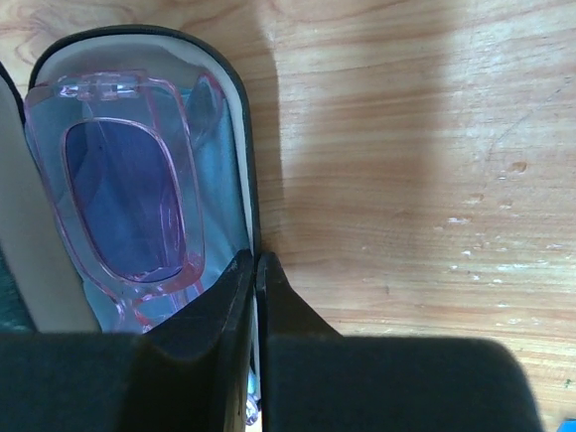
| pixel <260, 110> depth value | 12.3 cm |
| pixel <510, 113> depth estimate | 10.8 cm |
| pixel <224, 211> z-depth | 13.0 cm |
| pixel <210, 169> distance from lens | 12.3 cm |
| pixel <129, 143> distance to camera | 12.0 cm |
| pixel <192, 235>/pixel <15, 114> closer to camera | pixel <15, 114> |
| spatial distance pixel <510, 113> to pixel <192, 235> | 9.5 cm |
